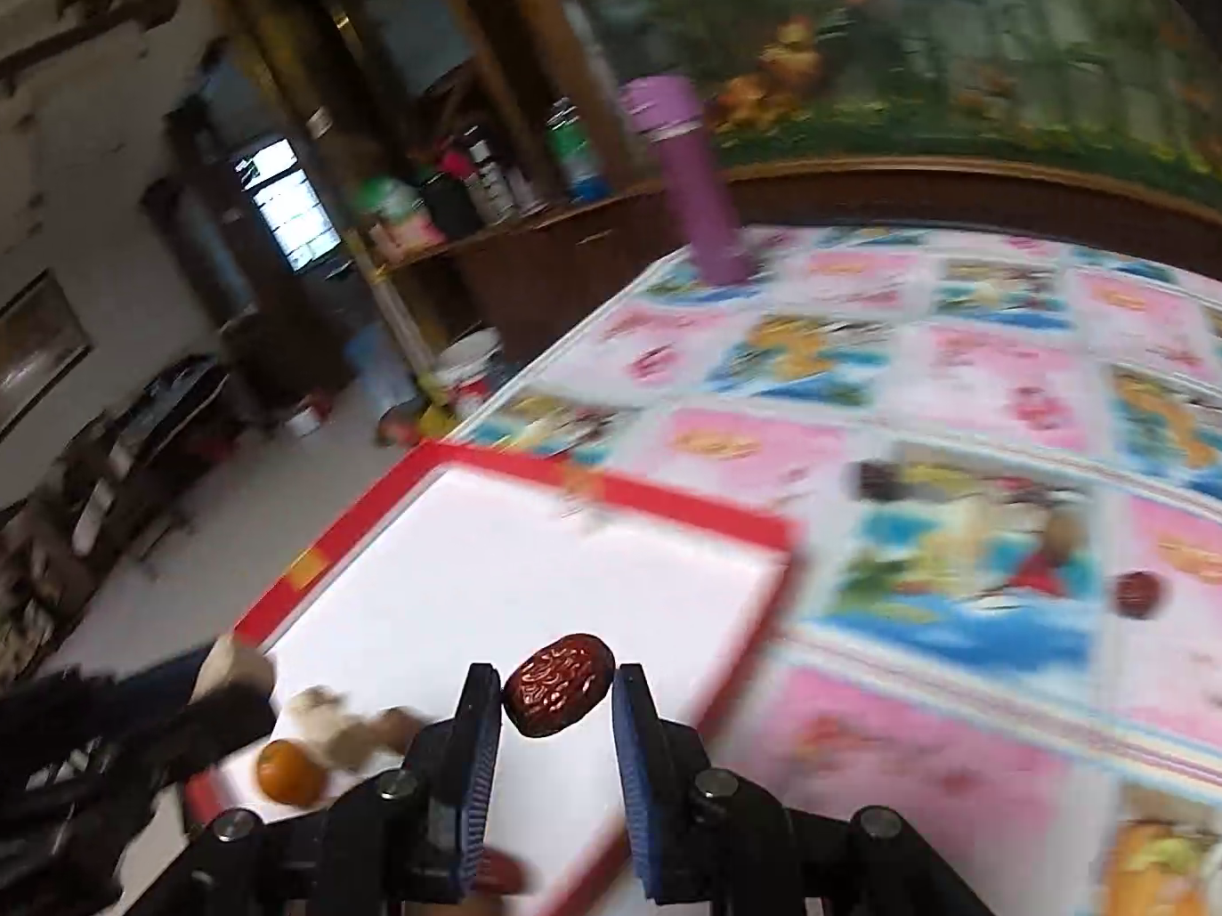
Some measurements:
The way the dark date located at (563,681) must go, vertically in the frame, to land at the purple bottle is up.
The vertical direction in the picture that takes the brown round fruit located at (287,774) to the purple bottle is up.
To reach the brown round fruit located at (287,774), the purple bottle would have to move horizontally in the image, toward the left.
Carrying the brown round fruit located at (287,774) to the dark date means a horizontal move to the right in the frame.
